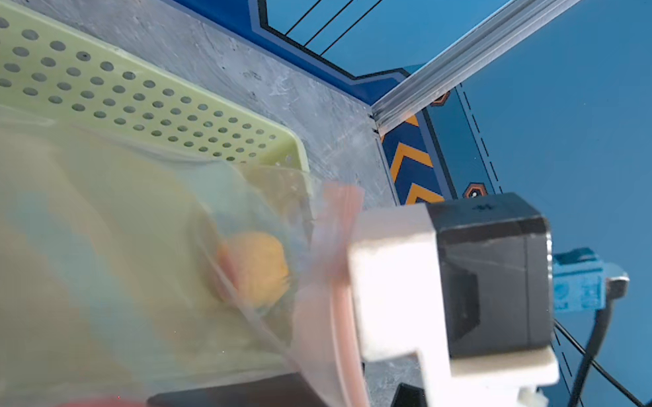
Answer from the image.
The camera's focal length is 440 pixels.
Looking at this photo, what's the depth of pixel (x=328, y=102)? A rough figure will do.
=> 71 cm
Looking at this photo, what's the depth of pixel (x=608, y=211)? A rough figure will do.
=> 60 cm
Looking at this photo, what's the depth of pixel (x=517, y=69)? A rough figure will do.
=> 72 cm
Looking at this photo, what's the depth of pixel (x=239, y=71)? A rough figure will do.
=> 58 cm
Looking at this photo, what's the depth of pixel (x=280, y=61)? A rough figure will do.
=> 70 cm
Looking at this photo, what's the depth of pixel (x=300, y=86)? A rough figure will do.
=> 67 cm
